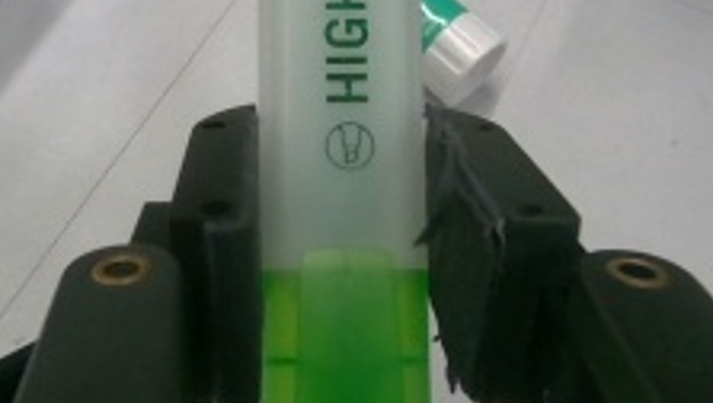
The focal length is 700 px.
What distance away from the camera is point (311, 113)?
9.2 centimetres

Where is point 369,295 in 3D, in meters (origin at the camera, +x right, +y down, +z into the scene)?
(0.001, 0.012, 0.089)

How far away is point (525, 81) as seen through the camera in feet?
0.760

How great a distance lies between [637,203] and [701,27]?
80 mm

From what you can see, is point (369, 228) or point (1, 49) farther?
point (1, 49)

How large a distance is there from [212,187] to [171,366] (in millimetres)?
29

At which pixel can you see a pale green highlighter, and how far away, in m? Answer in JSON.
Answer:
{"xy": [340, 91], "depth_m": 0.093}

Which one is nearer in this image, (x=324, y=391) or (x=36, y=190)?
(x=324, y=391)

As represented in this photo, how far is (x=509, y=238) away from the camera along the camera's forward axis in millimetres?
80

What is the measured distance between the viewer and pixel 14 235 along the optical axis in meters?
0.183

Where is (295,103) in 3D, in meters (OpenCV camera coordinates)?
(-0.008, -0.013, 0.093)

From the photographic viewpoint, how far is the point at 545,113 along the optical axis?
22.7 cm

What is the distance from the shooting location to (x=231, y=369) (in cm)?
8.2

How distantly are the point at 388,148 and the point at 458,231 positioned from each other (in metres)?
0.014

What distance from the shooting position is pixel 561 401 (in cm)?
8.2

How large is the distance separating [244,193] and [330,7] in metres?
0.028

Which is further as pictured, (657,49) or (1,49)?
(657,49)

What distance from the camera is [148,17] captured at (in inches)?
8.76
